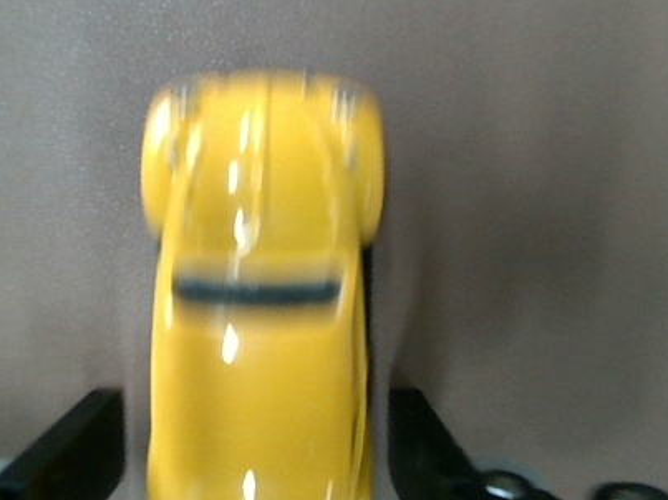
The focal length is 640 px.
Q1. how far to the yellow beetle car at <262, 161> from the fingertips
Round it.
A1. 8 centimetres

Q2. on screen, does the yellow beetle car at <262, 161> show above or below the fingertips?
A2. above

